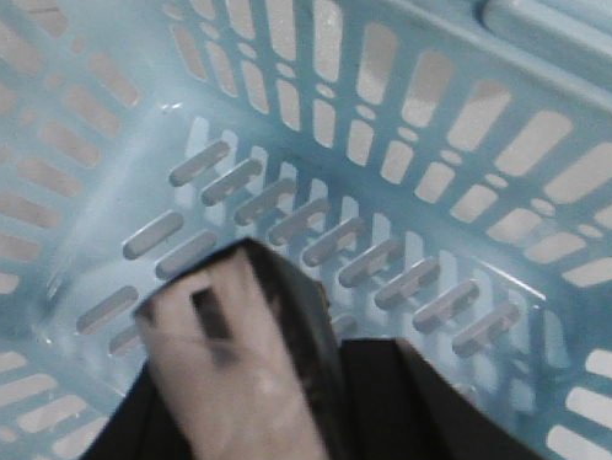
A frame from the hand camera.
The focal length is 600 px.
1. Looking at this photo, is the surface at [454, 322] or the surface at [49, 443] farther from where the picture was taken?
surface at [454, 322]
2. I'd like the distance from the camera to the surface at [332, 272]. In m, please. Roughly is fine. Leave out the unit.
0.32
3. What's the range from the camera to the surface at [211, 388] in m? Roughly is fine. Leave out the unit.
0.08
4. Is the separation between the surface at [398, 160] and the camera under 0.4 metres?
yes
